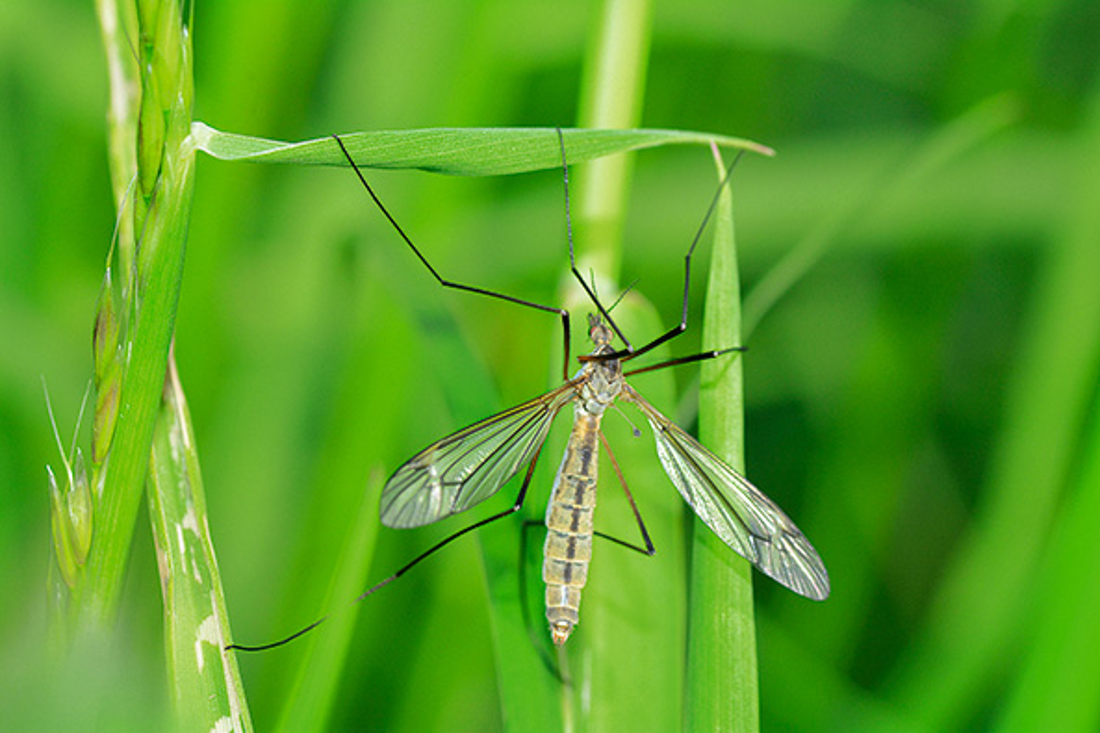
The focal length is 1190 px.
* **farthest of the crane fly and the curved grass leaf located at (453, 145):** the crane fly
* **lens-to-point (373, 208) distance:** 121 millimetres
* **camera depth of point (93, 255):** 126 millimetres
